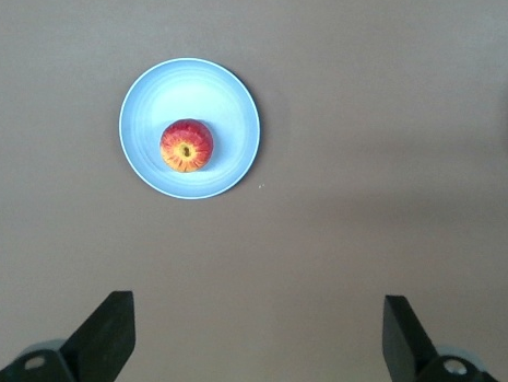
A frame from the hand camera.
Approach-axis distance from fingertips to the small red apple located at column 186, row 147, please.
Looks like 40.1 centimeters.
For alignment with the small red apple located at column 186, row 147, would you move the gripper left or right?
The answer is left.
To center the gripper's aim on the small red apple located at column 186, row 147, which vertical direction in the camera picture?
Up, in the camera frame.
